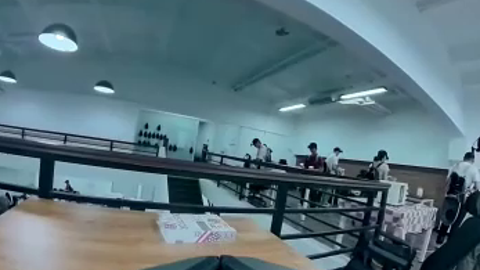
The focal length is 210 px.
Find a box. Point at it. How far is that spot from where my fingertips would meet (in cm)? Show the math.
Where the fingertips would meet: at (237, 253), depth ~ 11.0 cm
Box: at (197, 229), depth ~ 70.8 cm
Ahead = object depth - fingertip depth = 70.8 - 11.0 = 59.8 cm
Right of the fingertips ~ -9.9 cm
Down from the fingertips ~ 19.8 cm
Distance = sqrt(ahead**2 + right**2 + down**2) = sqrt(59.8**2 + (-9.9)**2 + 19.8**2) = 63.8 cm
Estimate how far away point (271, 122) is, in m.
7.07
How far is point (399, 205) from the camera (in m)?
2.34
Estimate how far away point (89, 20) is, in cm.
406.7
